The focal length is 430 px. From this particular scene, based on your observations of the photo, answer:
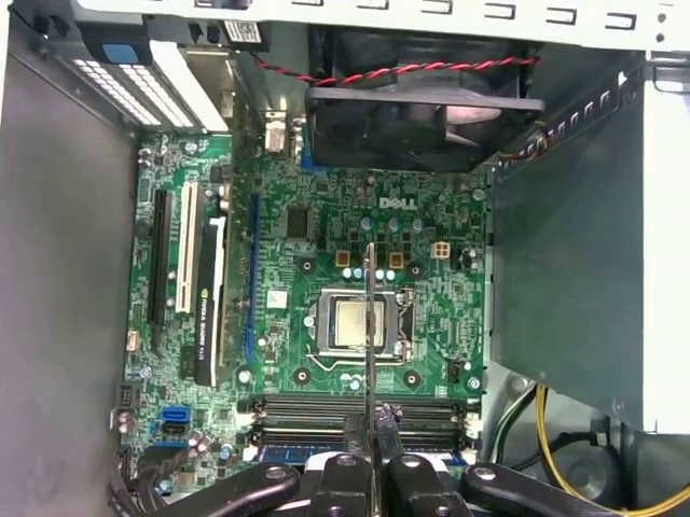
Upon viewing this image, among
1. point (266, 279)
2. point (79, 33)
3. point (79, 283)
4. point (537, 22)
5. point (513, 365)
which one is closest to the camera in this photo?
point (537, 22)

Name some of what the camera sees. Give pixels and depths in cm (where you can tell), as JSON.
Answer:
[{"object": "black fan", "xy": [421, 108]}, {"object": "processor socket", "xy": [356, 324], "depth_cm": 28.8}]

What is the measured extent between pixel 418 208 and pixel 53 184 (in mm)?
218

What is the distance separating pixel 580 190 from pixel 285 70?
14.7 centimetres

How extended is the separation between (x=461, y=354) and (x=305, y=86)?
200 mm

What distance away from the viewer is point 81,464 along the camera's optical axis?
24.5 cm

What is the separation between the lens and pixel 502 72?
16.1cm

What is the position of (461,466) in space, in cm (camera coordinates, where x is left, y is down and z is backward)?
(-7.6, 13.0, -27.1)

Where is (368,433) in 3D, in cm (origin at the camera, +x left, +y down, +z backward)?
(-0.8, 5.6, -14.0)

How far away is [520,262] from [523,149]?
2.75 inches

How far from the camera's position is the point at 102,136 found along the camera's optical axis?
0.255 m

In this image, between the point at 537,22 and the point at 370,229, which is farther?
the point at 370,229

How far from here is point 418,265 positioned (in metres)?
0.298

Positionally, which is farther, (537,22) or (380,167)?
(380,167)

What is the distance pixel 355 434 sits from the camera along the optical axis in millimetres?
140

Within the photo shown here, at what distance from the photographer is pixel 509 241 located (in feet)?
0.933

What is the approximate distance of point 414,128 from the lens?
18.9cm

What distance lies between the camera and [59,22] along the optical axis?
0.561 ft
